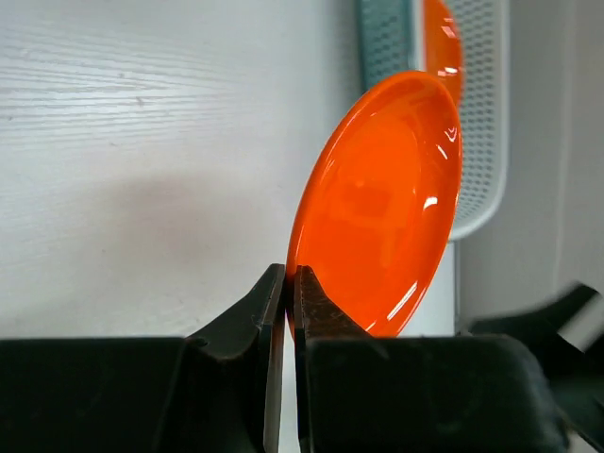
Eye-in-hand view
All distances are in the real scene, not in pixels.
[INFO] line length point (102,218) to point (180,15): 6.3 inches.
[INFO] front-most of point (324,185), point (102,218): Point (324,185).
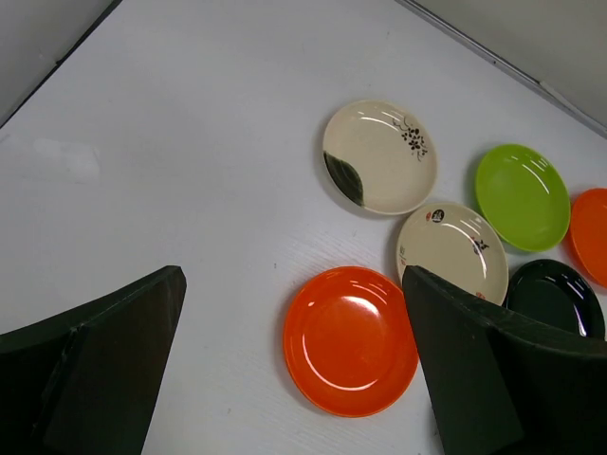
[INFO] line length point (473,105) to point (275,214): 13.2 inches.
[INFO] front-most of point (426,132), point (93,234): Point (93,234).
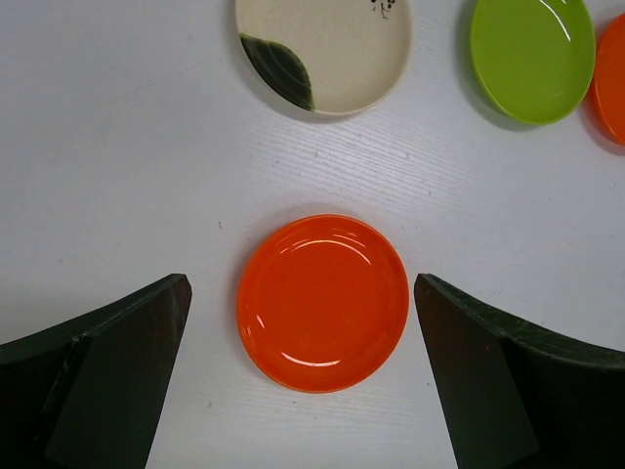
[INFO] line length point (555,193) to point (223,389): 14.8 inches.
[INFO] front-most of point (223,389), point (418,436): Point (223,389).
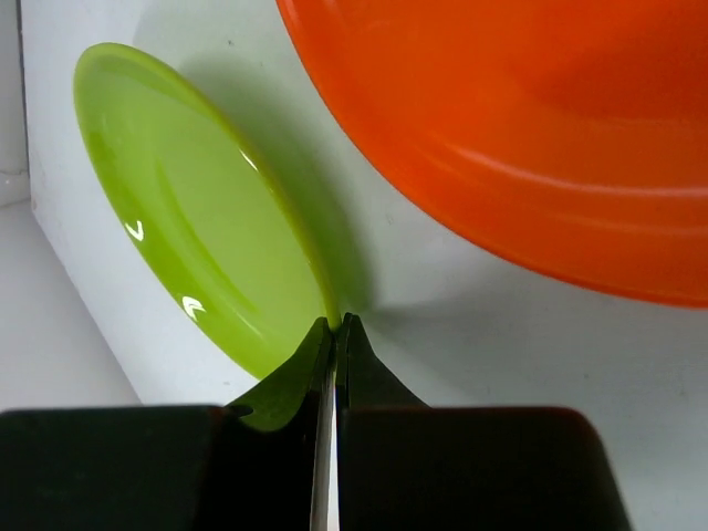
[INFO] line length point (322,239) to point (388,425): 4.8 inches.
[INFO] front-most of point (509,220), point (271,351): Point (509,220).
